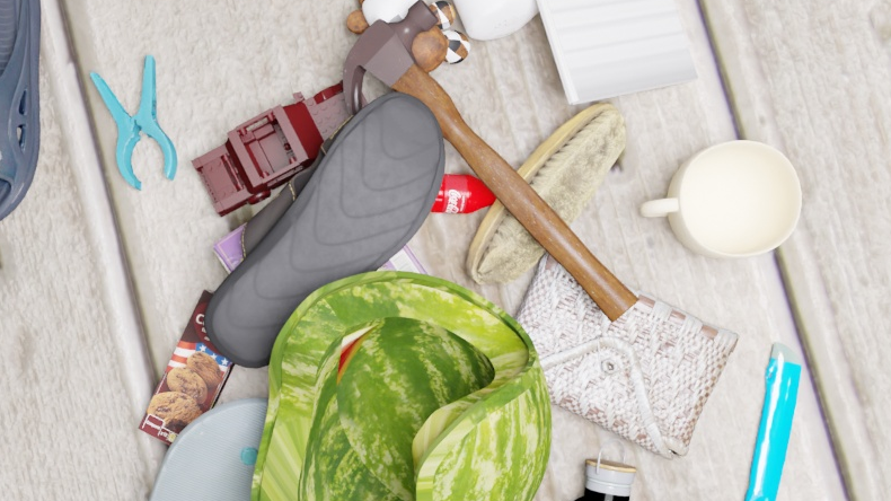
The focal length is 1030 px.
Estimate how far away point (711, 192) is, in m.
0.826
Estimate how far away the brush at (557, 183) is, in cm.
90.7
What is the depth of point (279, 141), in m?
0.909
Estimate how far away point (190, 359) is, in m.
0.940
